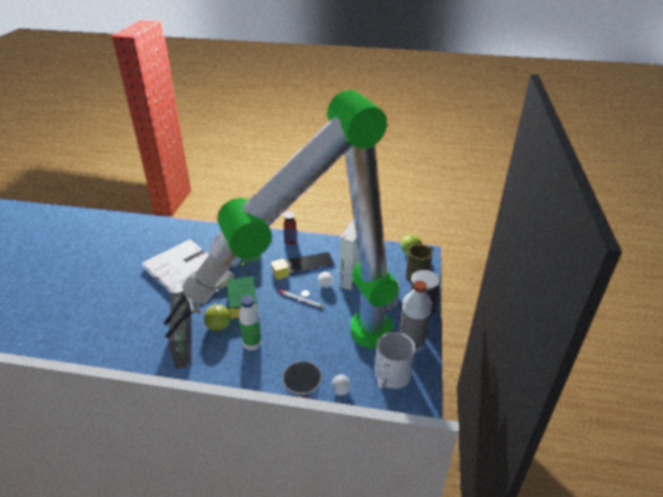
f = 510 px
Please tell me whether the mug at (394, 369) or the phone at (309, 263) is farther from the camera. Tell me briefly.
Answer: That's the phone.
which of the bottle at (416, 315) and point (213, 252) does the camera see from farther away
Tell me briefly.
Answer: The bottle at (416, 315) sits farther back.
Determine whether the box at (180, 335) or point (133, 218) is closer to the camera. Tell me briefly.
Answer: Closer: the box at (180, 335)
